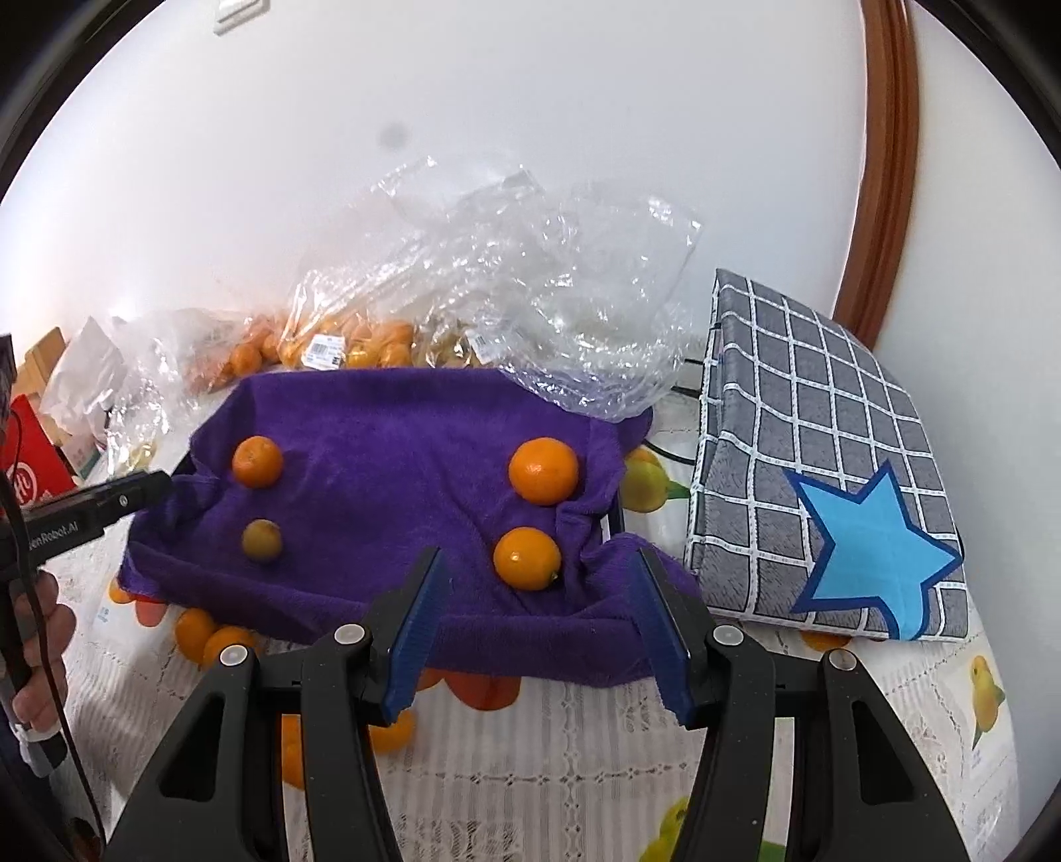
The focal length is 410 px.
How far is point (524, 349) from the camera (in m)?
0.315
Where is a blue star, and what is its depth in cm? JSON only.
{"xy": [878, 561], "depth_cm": 19.0}
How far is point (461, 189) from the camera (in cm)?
37.1
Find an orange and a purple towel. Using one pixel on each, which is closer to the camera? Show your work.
Orange: pixel (543, 468), depth ≈ 23.8 cm
Purple towel: pixel (396, 459), depth ≈ 28.3 cm
Comparison: 23.8 < 28.3
Closer: orange
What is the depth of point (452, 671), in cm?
17.9
